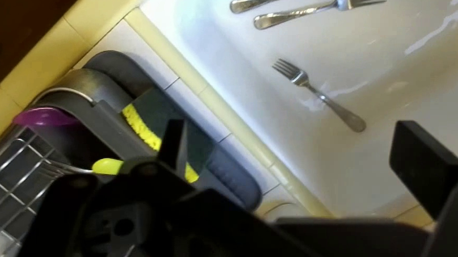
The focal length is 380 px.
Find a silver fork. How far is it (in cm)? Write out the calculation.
Pixel: (297, 75)
Edges: (277, 60), (364, 129)
Size in pixels = √((364 - 277)² + (129 - 60)²) = 111 px
True size ≈ 20.4 cm
Depth = focal length · true size / size in pixels = 380 · 20.4 / 111 = 69.8 cm
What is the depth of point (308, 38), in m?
0.657
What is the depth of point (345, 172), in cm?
69.3
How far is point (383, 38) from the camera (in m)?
0.637
